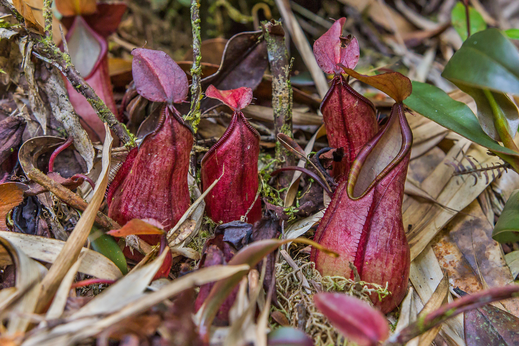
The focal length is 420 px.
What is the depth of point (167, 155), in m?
0.233
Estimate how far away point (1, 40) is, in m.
0.277
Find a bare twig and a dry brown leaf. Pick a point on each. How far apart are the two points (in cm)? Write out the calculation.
Bare twig: pixel (69, 197), depth ≈ 23.4 cm
Dry brown leaf: pixel (77, 232), depth ≈ 21.7 cm
Difference across the image ≈ 2.0 cm
Depth difference = 23.4 − 21.7 = 1.7 cm
Distance = √(difference across the image² + depth difference²) = √(2.0² + 1.7²) = 2.6 cm
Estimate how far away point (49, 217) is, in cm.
25.6
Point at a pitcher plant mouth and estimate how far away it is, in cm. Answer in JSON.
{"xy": [372, 146], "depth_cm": 25.2}
